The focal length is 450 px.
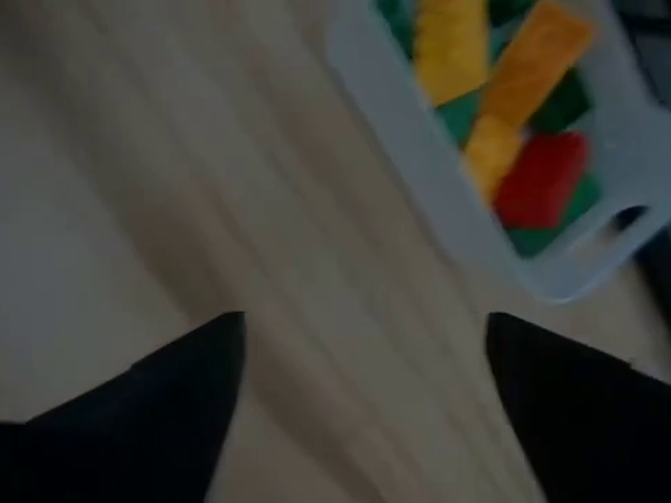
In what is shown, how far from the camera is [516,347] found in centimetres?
9.4

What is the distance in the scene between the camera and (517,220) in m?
0.260

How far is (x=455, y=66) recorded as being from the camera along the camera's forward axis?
0.751 ft

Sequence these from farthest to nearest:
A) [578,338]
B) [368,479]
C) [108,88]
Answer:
[578,338]
[368,479]
[108,88]

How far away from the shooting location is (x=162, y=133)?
238mm

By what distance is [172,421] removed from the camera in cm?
6.8

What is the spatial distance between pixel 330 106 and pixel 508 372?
0.203 m

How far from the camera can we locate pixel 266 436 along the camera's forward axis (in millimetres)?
267

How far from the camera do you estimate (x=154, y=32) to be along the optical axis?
234 millimetres

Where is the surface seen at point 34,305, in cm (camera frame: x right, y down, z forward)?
(-15.3, 2.7, 22.6)

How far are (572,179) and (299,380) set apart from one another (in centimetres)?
19.7

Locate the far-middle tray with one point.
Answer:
(533, 267)

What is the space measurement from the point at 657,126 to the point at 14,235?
0.351 metres

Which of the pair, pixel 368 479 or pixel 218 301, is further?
pixel 368 479

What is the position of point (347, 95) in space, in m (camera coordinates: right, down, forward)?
(0.007, -0.091, 0.265)

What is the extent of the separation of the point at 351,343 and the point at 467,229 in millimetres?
99

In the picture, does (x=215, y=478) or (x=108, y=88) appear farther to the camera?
(x=215, y=478)

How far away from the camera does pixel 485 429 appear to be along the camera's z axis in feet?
1.022
